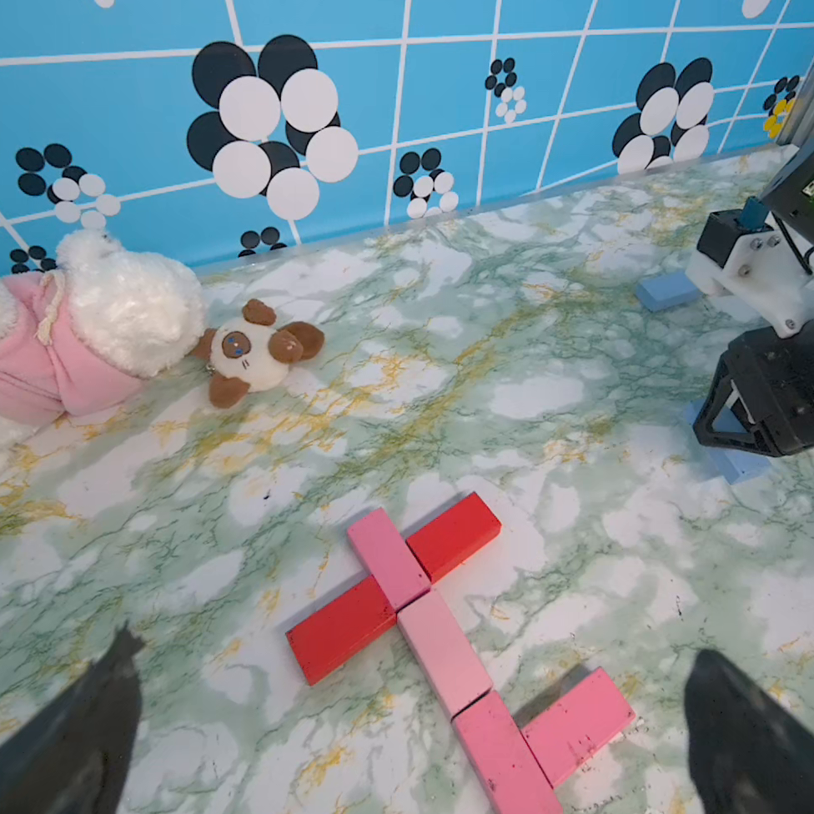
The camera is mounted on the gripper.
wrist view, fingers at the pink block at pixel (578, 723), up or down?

down

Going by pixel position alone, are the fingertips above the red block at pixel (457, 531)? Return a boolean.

false

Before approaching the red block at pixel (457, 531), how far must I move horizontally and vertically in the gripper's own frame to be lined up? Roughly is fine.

1 in to the right / 7 in down

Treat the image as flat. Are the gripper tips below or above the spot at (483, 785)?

above

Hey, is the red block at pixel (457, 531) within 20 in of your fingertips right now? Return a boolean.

true

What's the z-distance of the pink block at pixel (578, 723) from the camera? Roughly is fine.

12 in

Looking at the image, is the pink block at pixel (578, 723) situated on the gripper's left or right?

right

